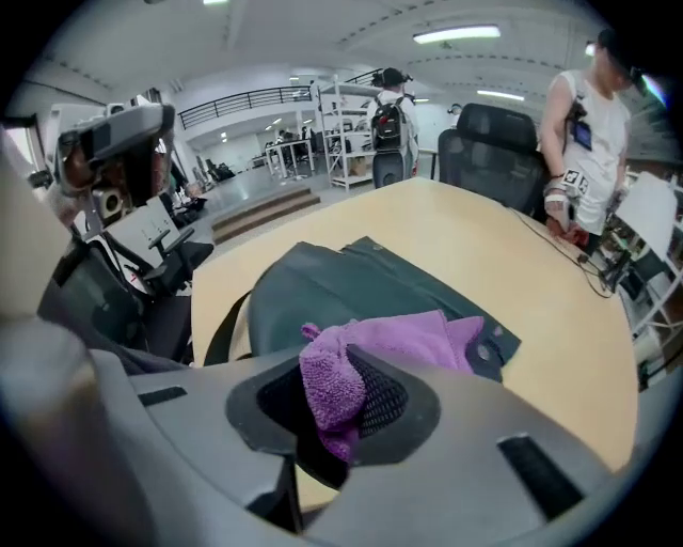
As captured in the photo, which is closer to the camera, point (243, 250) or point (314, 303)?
point (314, 303)

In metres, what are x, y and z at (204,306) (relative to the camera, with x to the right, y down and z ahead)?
(-0.265, 0.072, 0.259)

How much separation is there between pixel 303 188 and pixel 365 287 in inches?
113.42

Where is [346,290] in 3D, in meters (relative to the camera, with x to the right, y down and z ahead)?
(0.010, 0.027, 0.209)

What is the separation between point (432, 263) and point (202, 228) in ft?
10.82

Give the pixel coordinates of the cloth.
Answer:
(401,345)

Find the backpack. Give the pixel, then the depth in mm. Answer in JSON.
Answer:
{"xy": [319, 291], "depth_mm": 206}

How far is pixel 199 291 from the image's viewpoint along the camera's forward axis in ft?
0.95

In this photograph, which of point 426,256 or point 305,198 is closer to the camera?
point 426,256

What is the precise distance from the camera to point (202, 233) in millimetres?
2128

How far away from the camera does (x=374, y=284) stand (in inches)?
8.71

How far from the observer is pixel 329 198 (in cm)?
274.7

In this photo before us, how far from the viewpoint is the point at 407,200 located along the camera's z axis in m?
0.50

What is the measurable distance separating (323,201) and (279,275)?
2.73 metres

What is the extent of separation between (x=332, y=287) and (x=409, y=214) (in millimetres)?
353

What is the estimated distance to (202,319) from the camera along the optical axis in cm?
23.6

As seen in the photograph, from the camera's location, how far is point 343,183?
301.0 cm

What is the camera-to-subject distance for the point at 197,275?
0.33 meters

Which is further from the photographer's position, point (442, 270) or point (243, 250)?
point (243, 250)
